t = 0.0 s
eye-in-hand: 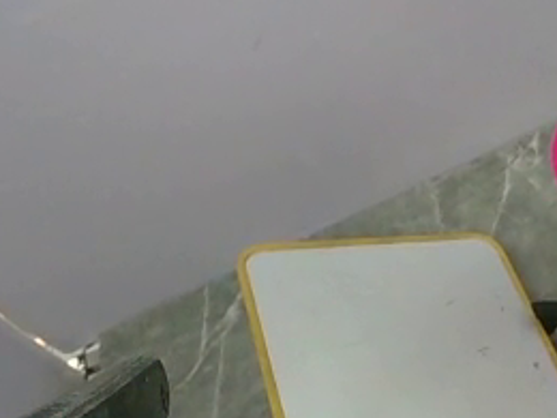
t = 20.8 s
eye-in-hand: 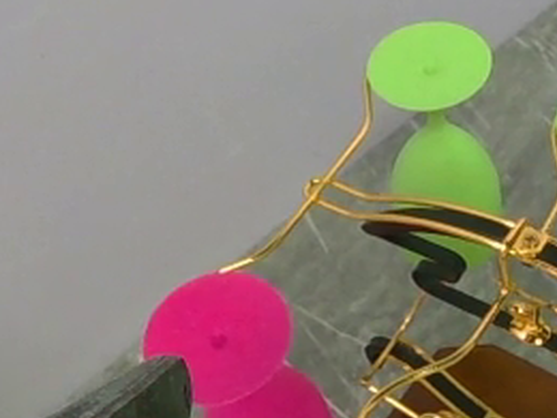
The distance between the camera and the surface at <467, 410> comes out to 0.596 m.
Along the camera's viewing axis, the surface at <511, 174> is 0.790 m out.
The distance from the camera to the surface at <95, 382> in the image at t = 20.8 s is 0.767 m.
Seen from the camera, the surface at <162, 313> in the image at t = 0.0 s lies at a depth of 0.792 m.
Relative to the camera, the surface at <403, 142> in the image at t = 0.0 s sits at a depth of 0.717 m.
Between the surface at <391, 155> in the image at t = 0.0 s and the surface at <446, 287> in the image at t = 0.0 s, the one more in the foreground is the surface at <446, 287> in the image at t = 0.0 s.
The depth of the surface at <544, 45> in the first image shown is 0.671 m.
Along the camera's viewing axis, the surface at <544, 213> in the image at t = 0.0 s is 0.680 m out.
